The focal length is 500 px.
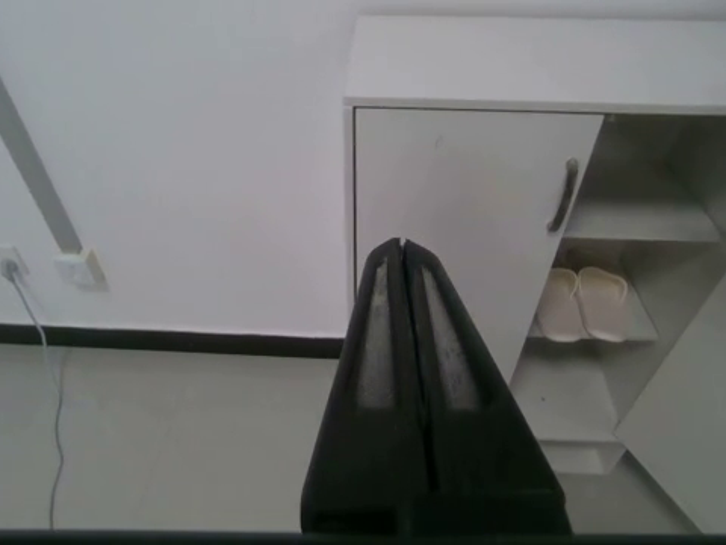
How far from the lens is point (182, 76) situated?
28.89 inches

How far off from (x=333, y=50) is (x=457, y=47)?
0.215 meters

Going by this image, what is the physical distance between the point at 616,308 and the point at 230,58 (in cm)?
71.8

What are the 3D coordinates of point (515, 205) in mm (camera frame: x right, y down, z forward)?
(165, -73, 537)

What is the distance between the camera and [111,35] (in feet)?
2.289

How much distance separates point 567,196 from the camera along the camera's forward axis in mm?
524

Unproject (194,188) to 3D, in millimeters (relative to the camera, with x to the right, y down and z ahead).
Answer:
(-297, -147, 867)

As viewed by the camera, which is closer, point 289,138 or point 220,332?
point 289,138

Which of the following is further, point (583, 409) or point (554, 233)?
point (583, 409)

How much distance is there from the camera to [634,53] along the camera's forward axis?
0.551 m

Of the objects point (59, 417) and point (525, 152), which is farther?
point (59, 417)

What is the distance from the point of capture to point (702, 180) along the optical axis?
689 mm

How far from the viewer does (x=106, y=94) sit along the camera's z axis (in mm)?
756

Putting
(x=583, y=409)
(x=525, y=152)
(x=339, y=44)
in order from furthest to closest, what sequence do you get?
(x=583, y=409), (x=339, y=44), (x=525, y=152)

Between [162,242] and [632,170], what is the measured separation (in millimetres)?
836

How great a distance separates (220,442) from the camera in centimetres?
101.7

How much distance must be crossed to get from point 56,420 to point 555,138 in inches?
44.10

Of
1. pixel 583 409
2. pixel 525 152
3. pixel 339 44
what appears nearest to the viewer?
pixel 525 152

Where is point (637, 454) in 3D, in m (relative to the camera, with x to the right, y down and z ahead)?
(0.469, 0.312, 0.831)

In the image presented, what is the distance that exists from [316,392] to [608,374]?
1.975 feet

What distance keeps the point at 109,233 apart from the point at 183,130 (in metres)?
0.296

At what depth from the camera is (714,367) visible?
0.659 meters

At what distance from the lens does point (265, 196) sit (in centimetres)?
86.9
